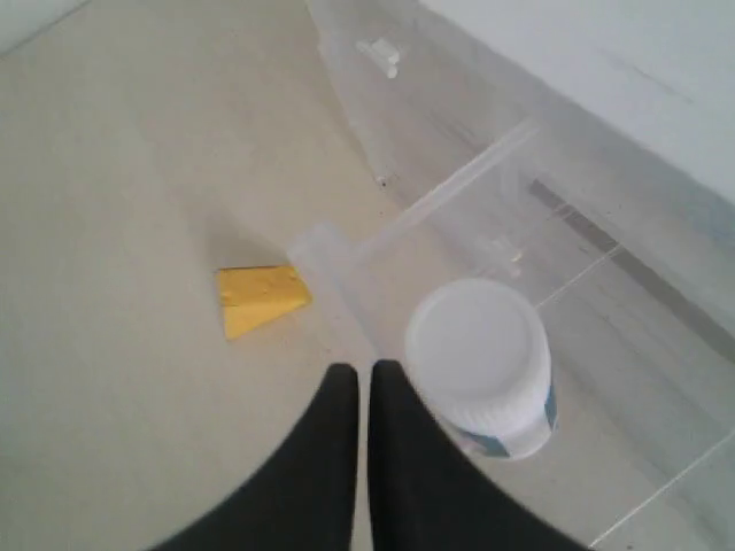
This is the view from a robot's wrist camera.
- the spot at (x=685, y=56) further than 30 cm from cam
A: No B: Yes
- A
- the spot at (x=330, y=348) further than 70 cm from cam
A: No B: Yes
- A
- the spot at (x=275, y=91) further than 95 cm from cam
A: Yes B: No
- B
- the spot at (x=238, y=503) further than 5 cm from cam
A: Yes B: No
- A
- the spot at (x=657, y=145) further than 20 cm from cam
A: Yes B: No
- B
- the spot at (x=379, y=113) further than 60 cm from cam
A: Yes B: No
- B
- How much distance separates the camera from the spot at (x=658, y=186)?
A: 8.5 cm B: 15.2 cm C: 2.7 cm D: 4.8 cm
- B
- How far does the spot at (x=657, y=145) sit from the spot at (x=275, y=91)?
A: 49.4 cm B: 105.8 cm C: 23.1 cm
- A
